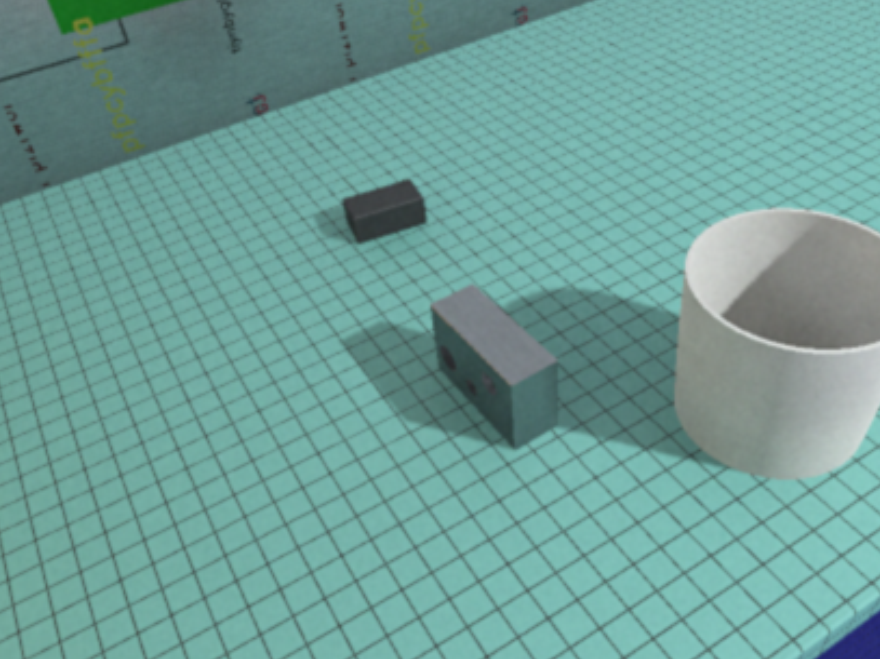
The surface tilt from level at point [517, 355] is 0°.
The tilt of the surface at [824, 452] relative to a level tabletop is 87°.
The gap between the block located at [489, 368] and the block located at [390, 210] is 16.8 centimetres.
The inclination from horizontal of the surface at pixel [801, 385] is 88°.
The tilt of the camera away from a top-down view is 47°.
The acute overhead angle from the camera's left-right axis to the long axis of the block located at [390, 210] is 22°.
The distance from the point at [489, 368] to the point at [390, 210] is 24.8 centimetres.
